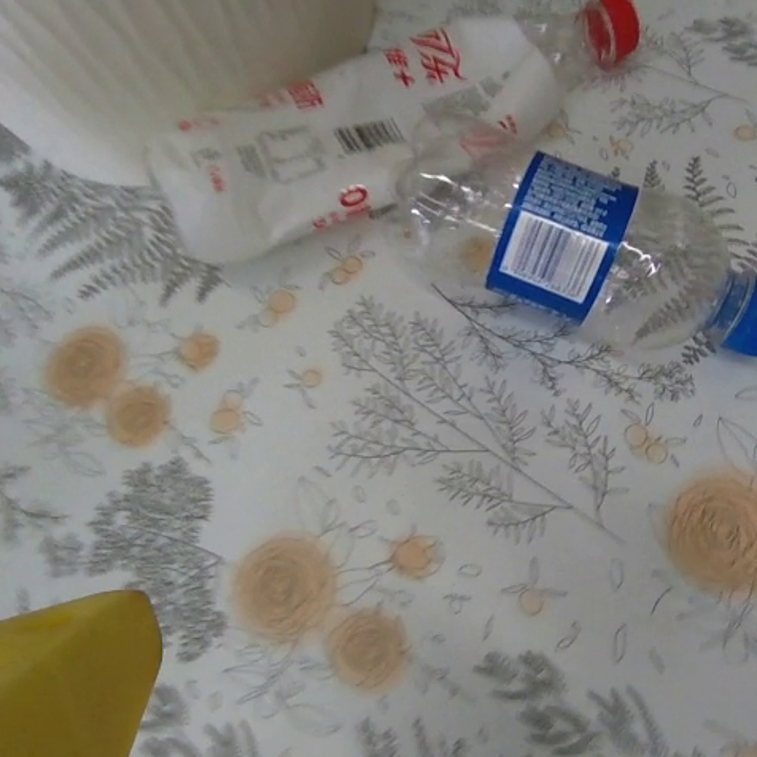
Query: How far does the bottle at pixel x=622, y=258 lie from the point of view of this shot?
Result: Approx. 0.222 m
Query: How far does the red cap lie from the point of view of this shot?
Result: Approx. 0.292 m
Query: How far does the blue label lie from the point of view of this shot?
Result: Approx. 0.220 m
Query: Let's figure out how wide the blue label is.
Result: Approx. 0.040 m
